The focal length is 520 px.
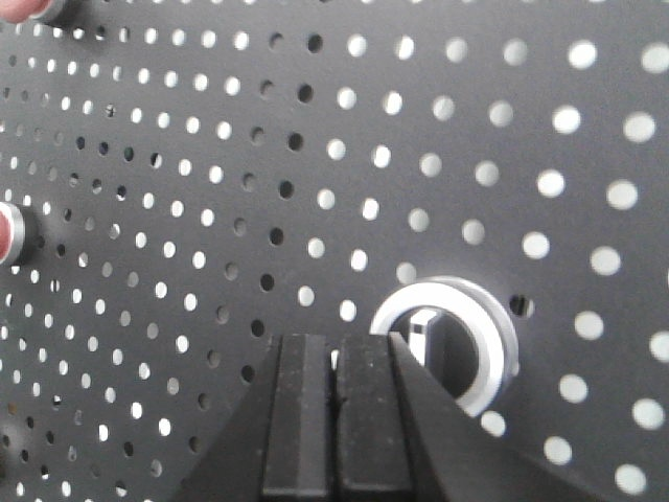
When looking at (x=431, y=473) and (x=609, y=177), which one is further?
(x=609, y=177)

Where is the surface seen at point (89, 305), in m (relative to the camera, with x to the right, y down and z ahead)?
(-0.103, 0.030, 0.223)

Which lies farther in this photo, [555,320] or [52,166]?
[52,166]

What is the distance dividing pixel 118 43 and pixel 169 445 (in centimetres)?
16.4

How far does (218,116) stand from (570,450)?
15.4 cm

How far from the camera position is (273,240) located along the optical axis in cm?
18.3

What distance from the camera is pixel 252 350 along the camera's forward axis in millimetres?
182

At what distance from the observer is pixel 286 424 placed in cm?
8.1

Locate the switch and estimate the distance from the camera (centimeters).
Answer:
[450,339], 14.2 centimeters

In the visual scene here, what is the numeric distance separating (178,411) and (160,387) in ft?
0.040

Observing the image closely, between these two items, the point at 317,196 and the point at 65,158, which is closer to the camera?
the point at 317,196

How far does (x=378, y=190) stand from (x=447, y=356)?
0.054m

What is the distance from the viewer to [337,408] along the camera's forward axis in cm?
8.8

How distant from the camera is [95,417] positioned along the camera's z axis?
219mm

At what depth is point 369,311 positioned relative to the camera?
0.163 metres

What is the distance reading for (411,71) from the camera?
0.517ft

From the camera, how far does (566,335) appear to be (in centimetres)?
13.8

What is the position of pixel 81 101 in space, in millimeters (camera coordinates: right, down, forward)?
(-110, -59, 231)
